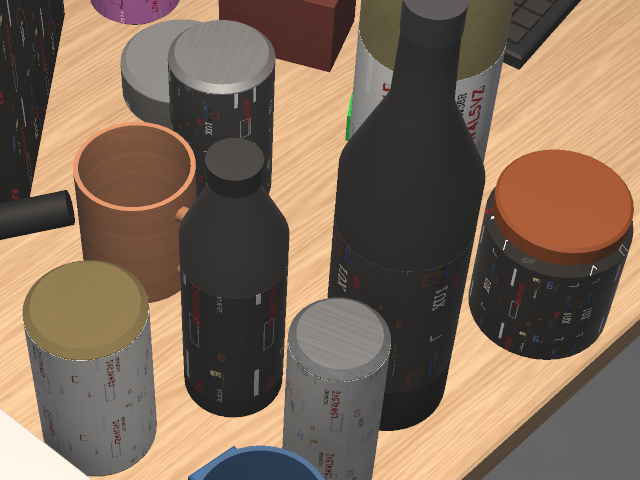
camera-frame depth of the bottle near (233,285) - 0.79 meters
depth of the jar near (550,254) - 0.84 meters
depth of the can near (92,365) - 0.77 meters
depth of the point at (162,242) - 0.90 meters
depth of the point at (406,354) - 0.82 meters
